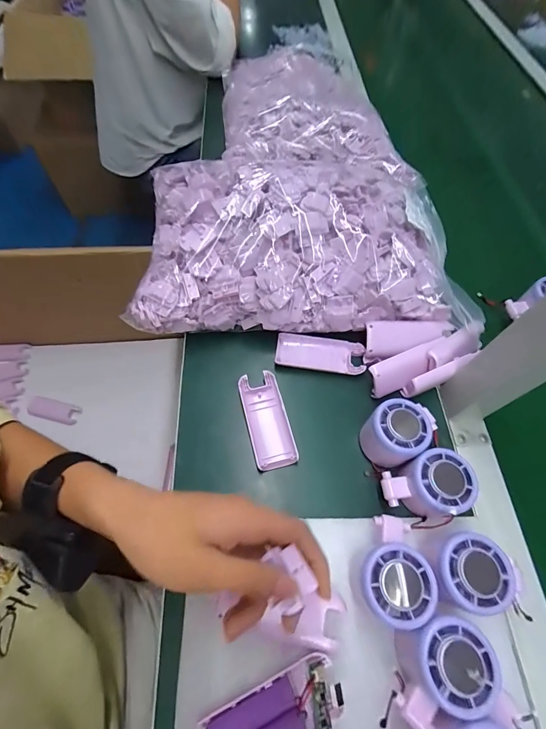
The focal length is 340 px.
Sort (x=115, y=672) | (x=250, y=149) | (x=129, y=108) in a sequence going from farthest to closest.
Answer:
1. (x=129, y=108)
2. (x=250, y=149)
3. (x=115, y=672)

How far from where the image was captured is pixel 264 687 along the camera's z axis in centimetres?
25.9

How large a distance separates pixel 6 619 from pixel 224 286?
0.321 metres

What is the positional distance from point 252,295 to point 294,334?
72 mm

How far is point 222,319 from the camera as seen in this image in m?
0.403

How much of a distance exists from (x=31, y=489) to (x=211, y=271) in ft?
0.838

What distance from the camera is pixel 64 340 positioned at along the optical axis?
0.802 m

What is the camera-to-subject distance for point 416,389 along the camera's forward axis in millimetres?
370

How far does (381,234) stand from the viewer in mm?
381

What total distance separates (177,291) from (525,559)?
1.409 feet

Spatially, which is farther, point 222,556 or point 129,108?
point 129,108

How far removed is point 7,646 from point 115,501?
115 mm

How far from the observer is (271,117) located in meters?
0.509

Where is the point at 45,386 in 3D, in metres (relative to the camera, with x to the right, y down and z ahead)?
(-0.511, 0.049, 0.773)

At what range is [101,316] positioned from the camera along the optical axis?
30.03 inches

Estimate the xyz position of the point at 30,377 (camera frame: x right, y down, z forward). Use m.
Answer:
(-0.542, 0.029, 0.769)

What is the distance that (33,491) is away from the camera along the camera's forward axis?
260 mm

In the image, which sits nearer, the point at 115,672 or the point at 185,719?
the point at 185,719

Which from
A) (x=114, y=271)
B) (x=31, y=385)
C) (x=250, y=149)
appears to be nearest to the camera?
(x=250, y=149)

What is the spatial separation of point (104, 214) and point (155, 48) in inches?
38.93

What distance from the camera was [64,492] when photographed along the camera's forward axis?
0.252 meters

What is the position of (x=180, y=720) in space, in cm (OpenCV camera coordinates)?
(-7.2, 27.6, 26.7)

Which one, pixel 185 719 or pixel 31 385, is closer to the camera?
pixel 185 719
